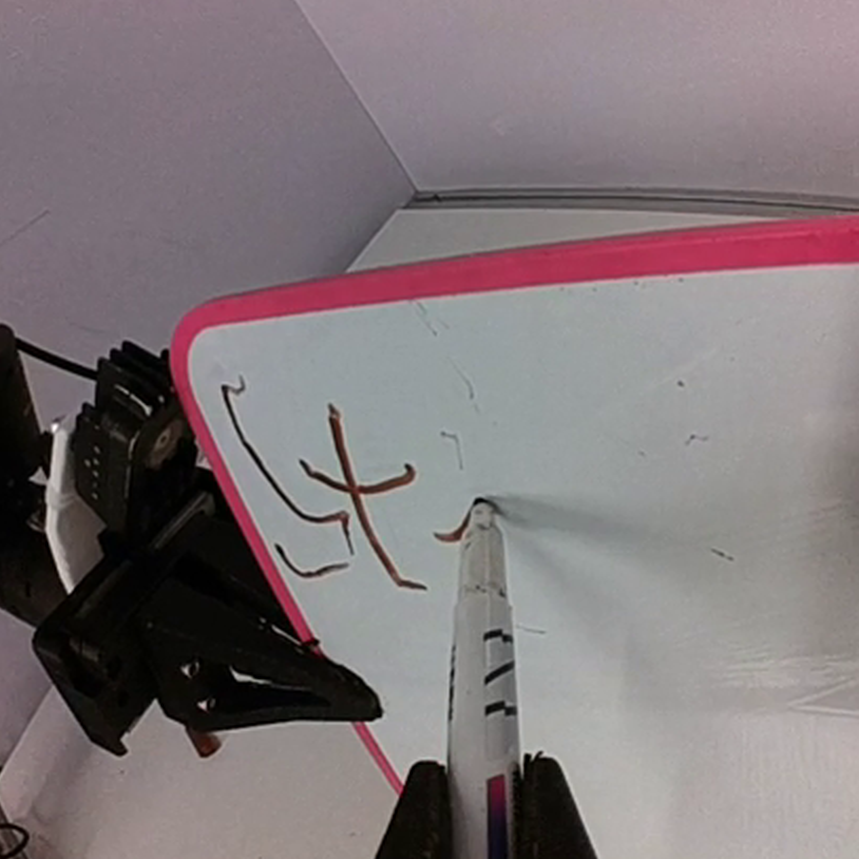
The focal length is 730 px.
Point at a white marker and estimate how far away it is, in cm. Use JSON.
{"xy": [484, 648], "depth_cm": 11.0}
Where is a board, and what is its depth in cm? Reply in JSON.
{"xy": [779, 461], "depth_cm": 11.1}
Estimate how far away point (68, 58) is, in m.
0.481
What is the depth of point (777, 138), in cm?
50.1
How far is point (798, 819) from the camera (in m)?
0.160
